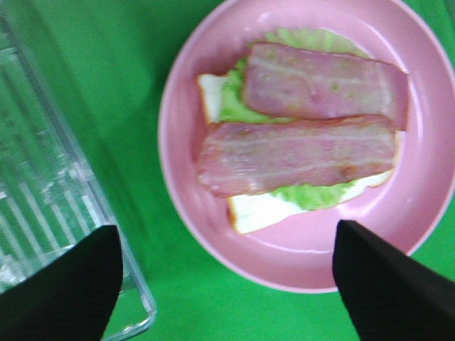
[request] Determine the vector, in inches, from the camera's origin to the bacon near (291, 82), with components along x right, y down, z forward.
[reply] (1.6, -1.8, 8.5)
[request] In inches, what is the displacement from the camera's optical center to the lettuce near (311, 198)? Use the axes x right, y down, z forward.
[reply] (2.3, 1.2, 9.3)
